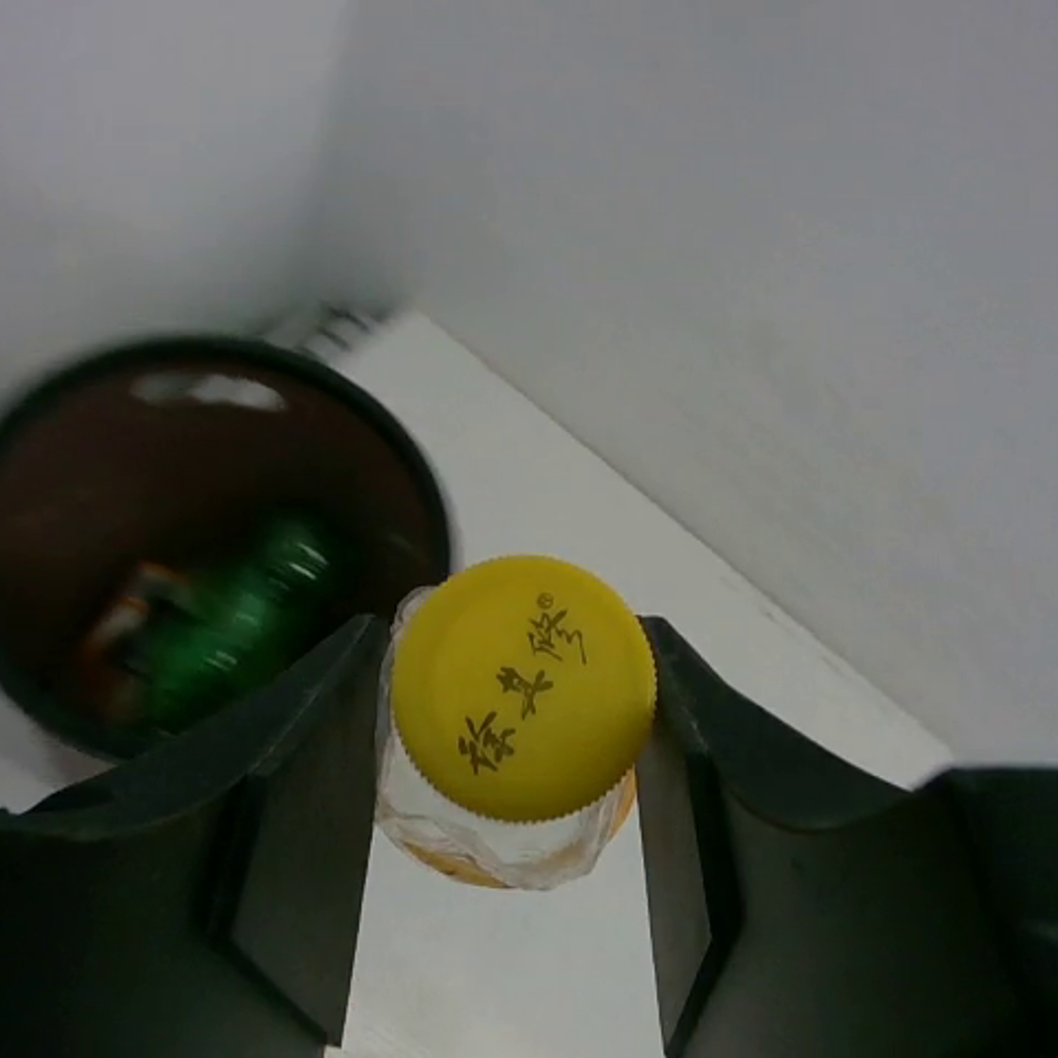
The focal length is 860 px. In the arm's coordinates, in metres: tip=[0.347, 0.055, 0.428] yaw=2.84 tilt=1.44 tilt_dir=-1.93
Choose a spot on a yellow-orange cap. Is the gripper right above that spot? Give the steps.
Yellow-orange cap: pixel (523, 688)
Where the gripper would land: (223, 923)
Gap right in the picture: about -0.012 m, after correcting for the viewing angle (in raw pixels, the point is right of the landing spot)
Gap up in the picture: about -0.023 m, after correcting for the viewing angle (in raw pixels, the point is above the landing spot)
Picture right, in the arm's axes = (cos(yaw), sin(yaw)) = (cos(2.84), sin(2.84)) = (-0.955, 0.297)
Picture up, in the arm's axes = (-sin(yaw), cos(yaw)) = (-0.297, -0.955)
Move = gap right * picture right + gap up * picture up = -0.012 * (-0.955, 0.297) + (-0.023) * (-0.297, -0.955) = (0.018, 0.018) m
New position = tip + move = (0.347, 0.055) + (0.018, 0.018) = (0.365, 0.073) m
Distance to move = sqrt(0.018^2 + 0.018^2) = 0.025 m
Lined up (within 0.02 m)? 0.025 >= 0.02, so no
